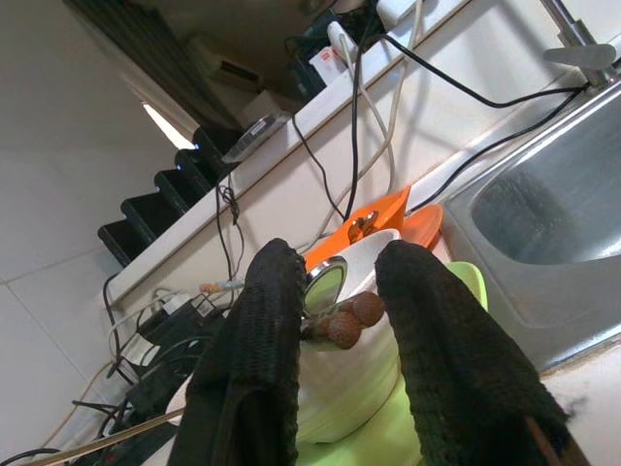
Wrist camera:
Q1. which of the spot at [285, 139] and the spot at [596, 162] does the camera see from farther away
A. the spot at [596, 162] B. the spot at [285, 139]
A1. B. the spot at [285, 139]

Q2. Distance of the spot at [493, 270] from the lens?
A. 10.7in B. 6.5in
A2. A. 10.7in

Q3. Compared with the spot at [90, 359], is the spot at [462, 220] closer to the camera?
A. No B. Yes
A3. B. Yes

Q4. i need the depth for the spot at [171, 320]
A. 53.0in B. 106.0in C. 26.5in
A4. C. 26.5in

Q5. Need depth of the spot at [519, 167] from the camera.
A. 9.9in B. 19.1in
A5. B. 19.1in

